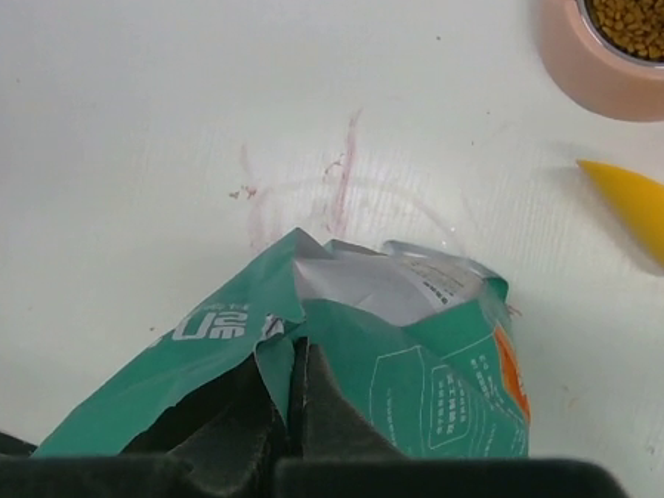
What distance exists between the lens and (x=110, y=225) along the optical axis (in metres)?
0.535

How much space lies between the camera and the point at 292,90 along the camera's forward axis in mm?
490

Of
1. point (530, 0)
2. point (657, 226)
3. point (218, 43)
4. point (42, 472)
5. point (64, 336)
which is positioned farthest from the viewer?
point (64, 336)

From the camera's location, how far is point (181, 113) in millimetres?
517

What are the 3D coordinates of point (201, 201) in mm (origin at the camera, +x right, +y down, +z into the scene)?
(-114, -41, 510)

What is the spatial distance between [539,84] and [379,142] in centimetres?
12.5

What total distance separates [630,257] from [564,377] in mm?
99

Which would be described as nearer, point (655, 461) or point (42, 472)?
point (42, 472)

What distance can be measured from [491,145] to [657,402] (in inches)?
8.74

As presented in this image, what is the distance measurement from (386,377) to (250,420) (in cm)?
8.2

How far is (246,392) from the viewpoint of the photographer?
0.108 meters

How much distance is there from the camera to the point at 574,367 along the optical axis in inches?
16.77

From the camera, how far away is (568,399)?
42.7cm

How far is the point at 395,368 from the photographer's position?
173mm

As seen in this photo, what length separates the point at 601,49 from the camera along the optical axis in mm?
380

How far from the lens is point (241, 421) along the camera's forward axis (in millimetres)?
93

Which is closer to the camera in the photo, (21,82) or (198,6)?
(198,6)

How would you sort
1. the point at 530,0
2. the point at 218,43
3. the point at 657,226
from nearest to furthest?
the point at 657,226
the point at 530,0
the point at 218,43

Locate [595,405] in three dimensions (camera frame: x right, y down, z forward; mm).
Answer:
(193, 115, 422)

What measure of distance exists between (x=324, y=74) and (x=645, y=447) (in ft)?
1.230

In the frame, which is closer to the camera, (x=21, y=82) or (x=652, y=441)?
(x=652, y=441)

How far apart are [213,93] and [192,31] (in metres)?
0.060

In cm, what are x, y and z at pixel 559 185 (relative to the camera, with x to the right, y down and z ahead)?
(16.8, -4.6, 43.3)
